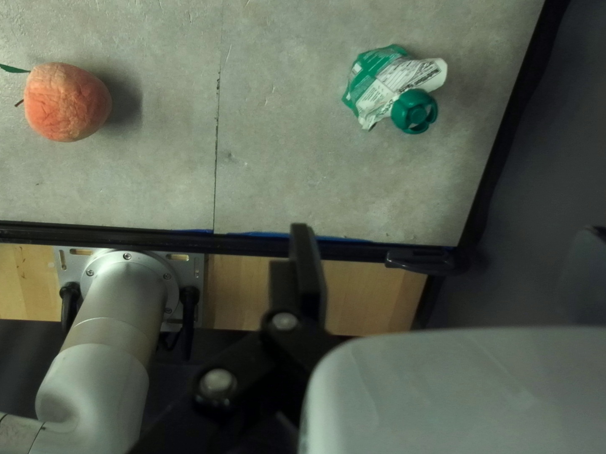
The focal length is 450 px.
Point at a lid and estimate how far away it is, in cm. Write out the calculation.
Location: (414, 111)
Opposite edges: (398, 97), (429, 124)
Size in pixels = √((429 − 398)² + (124 − 97)²) = 41 px
Physical size ≈ 3.2 cm
Depth = focal length × physical size ÷ size in pixels = 450 × 3.2 ÷ 41 = 35.1 cm
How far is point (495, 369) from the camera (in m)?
0.074
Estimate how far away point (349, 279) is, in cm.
58.9
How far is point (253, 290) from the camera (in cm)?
59.8
